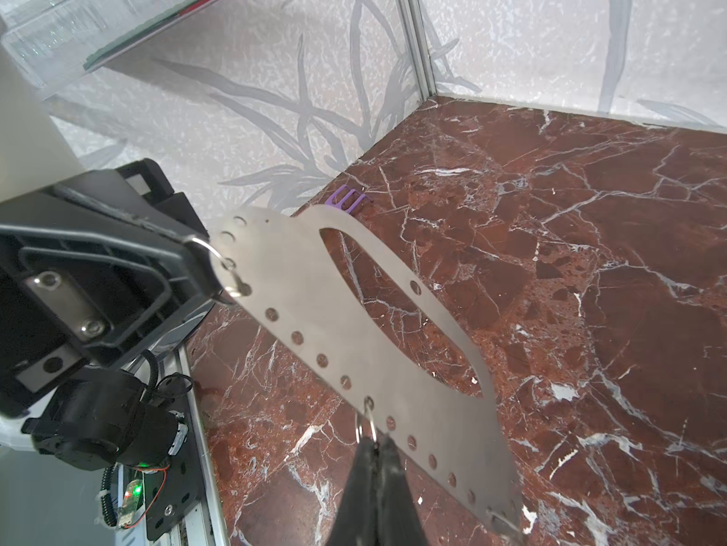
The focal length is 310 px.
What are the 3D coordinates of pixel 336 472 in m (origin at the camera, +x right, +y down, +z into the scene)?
(-0.027, 0.192, 0.316)

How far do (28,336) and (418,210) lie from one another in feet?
1.485

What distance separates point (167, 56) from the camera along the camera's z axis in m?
0.499

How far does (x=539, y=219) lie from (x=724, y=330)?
0.195 meters

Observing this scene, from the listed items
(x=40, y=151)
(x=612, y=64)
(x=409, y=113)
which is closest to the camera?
(x=40, y=151)

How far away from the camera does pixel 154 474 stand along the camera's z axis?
39.2cm

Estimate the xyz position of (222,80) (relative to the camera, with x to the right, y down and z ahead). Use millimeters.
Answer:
(-245, -314, 548)

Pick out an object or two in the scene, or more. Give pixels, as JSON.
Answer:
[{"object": "small wire ring", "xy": [367, 421]}]

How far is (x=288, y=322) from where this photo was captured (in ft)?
0.319

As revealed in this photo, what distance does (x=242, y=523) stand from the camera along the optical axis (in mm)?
324

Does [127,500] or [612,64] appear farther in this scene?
[612,64]

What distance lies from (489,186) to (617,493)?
370 mm

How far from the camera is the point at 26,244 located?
0.102 metres

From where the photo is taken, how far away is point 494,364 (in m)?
0.313

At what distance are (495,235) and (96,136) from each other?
24.41 inches

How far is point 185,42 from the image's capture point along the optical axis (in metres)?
0.502

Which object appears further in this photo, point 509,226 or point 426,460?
point 509,226

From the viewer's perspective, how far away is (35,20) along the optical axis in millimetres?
412
